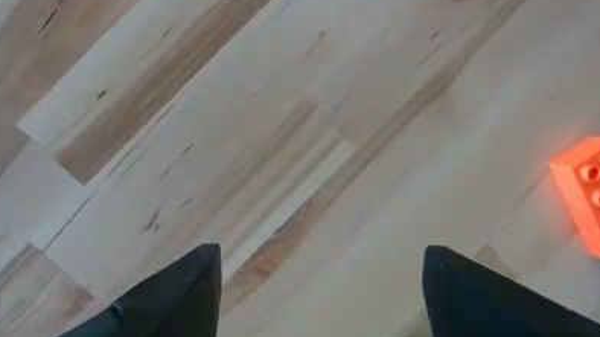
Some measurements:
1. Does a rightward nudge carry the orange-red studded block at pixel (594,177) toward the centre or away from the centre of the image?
Away from the centre
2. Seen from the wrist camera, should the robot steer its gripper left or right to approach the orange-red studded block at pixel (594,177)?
Right
